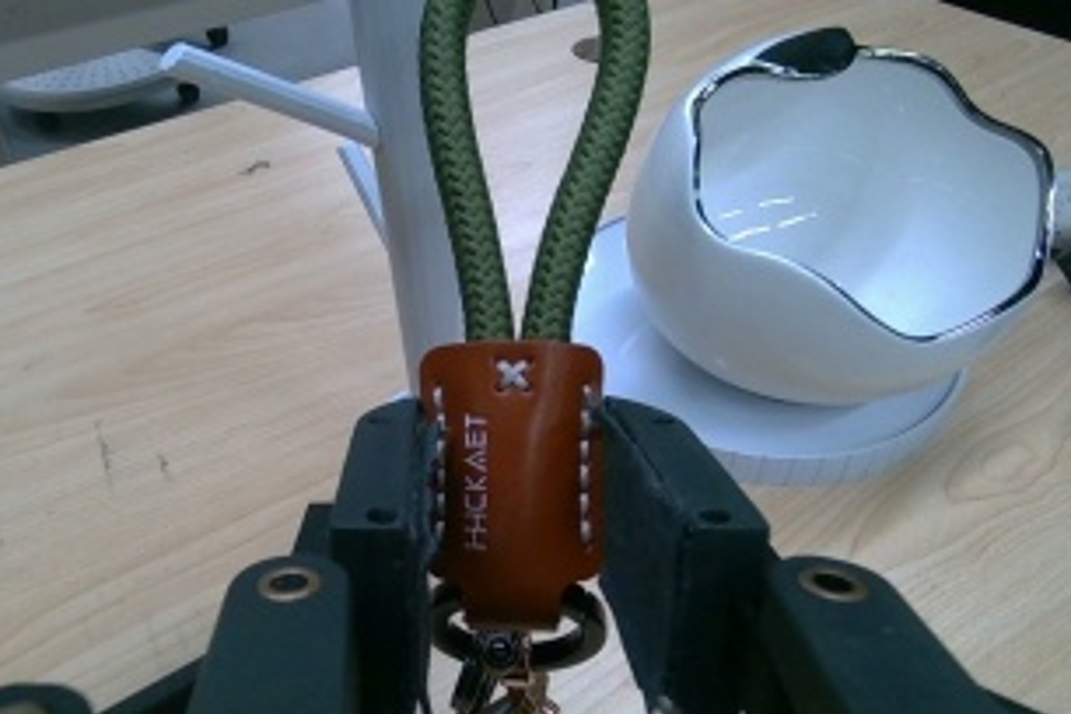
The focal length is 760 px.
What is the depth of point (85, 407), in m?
0.320
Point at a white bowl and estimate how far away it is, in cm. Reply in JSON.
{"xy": [845, 201], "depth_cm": 29.7}
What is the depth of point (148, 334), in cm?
35.1
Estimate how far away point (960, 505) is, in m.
0.265
